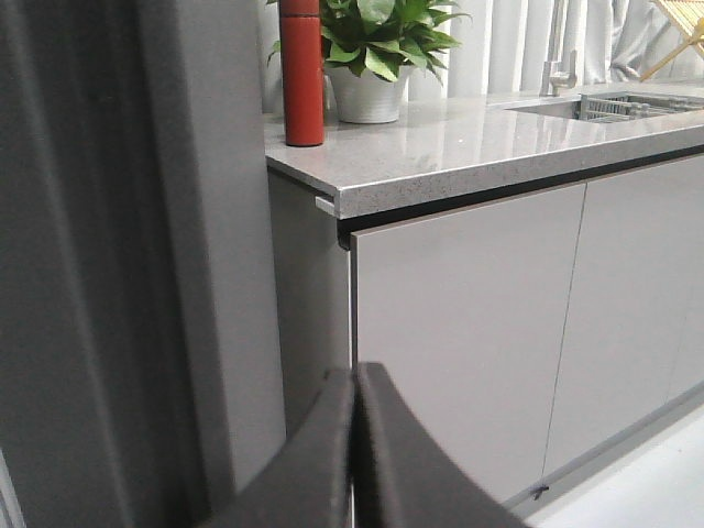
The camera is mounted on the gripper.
**When you look at this photo, can you tell me which of the two, the red bottle near (300, 72) or the point at (582, 314), is positioned farther away from the camera that took it?**
the point at (582, 314)

**Compare the depth of the point at (661, 336) and the point at (506, 242). Which is farther?**
the point at (661, 336)

**depth of the point at (22, 252)
Report lengths in centimetres.**
~16.3 cm

**Which sits further from the lens, the point at (556, 488) or the point at (244, 160)?**
the point at (556, 488)

